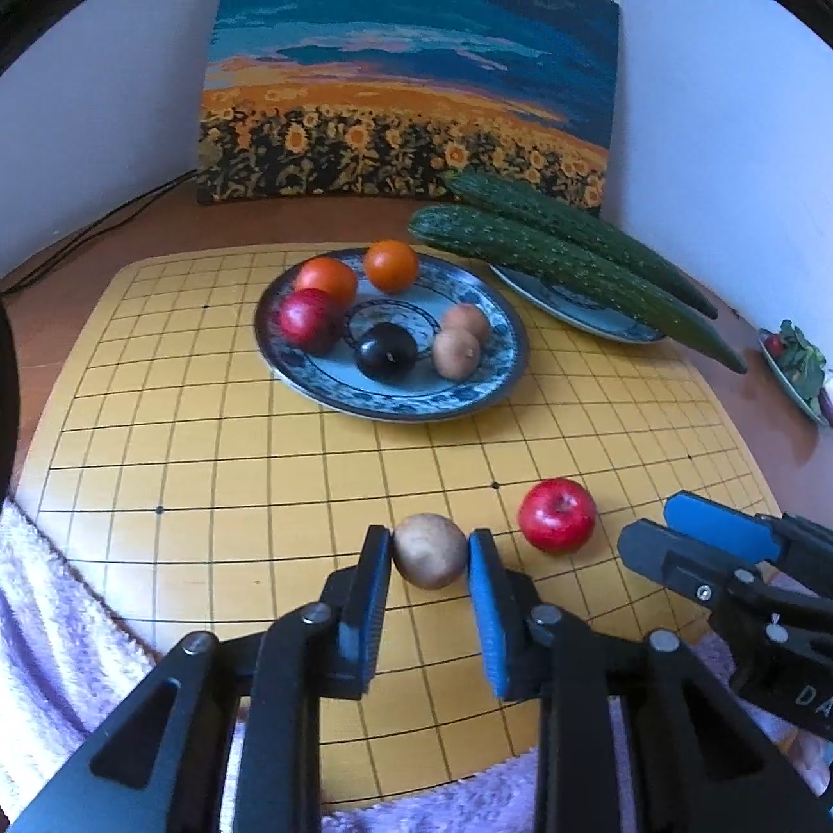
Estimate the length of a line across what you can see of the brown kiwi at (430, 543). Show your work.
Actual size ≈ 2.4 cm
Opposite edges: (429, 512), (432, 589)
Size in the image = √((432 − 429)² + (589 − 512)²) = 77 px
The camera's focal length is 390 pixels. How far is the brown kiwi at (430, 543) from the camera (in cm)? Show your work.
Depth = focal length × actual size ÷ size in the image = 390 × 2.4 ÷ 77 = 12.2 cm
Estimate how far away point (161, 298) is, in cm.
20.3
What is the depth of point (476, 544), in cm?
11.1
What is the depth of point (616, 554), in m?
0.16
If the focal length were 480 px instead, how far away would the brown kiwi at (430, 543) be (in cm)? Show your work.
Depth = focal length × actual size ÷ size in the image = 480 × 2.4 ÷ 77 = 15.0 cm
